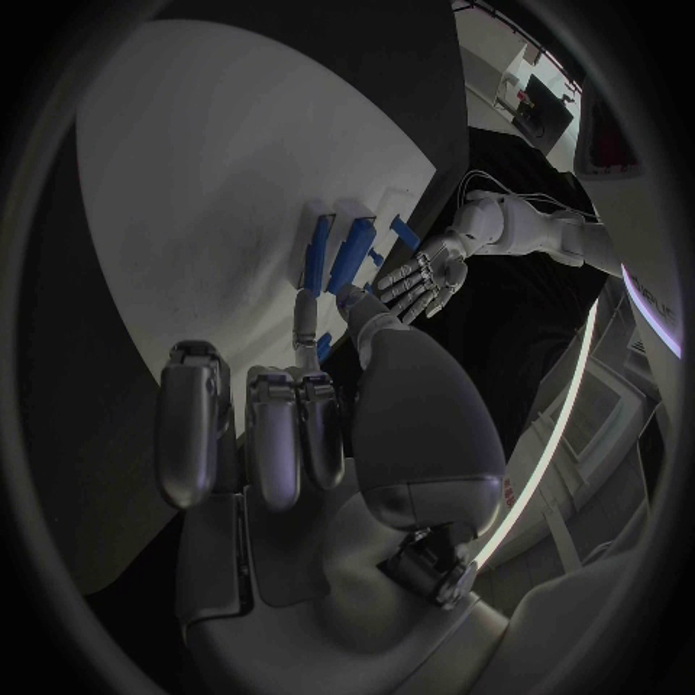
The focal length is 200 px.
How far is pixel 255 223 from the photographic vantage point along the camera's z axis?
90mm

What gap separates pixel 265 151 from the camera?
67 millimetres

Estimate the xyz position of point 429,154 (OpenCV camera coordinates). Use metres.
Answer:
(0.117, -0.209, 0.200)

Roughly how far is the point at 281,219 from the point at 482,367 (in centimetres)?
103.3

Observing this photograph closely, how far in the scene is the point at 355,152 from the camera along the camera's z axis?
110 mm

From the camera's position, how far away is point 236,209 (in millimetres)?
75

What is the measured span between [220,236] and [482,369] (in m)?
1.065

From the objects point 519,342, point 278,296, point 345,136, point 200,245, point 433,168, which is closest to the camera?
point 200,245

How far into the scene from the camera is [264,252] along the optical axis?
109mm

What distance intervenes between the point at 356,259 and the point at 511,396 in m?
1.183

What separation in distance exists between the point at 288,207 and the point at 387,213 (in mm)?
160

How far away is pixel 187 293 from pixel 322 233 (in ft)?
0.279

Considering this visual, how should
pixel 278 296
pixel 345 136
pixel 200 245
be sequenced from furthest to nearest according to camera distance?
1. pixel 278 296
2. pixel 345 136
3. pixel 200 245

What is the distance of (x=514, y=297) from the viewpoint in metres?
0.843

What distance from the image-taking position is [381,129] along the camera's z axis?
0.111 m

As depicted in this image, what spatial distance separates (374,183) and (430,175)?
0.189 metres

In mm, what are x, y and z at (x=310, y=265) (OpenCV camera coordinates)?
(-23, -47, 134)

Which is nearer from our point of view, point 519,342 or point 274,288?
point 274,288

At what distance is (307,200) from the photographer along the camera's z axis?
10.9 centimetres

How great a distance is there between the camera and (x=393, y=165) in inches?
6.18

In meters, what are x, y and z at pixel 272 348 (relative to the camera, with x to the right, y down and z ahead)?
(-0.068, 0.001, 0.185)

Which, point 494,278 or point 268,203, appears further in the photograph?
point 494,278

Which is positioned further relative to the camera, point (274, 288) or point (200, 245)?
point (274, 288)
